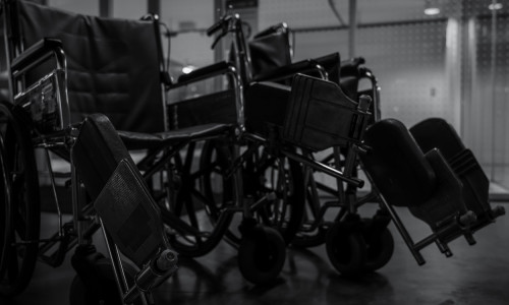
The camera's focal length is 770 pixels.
Judging from the image, how far is the wheelchair armrest at (x=290, y=70) from the seat cushion at (x=171, y=136), in m? No need to be exact. Tell me briefly. -> roughly 0.6 metres
What's nearer the camera in this picture, the seat cushion at (x=171, y=136) or the wheelchair footrest at (x=130, y=215)? Tell me briefly. -> It's the wheelchair footrest.
The wheelchair armrest at (x=290, y=70) less wide than 0.1 metres? Answer yes or no. -> yes
With the gripper opened to 0.3 metres, will the wheelchair footrest at (x=130, y=215) fit between the fingers? Answer yes or no. -> yes
depth of the wheelchair armrest at (x=290, y=70)
(in m) No need to be exact. Tell me briefly. -> The depth is 3.0 metres.
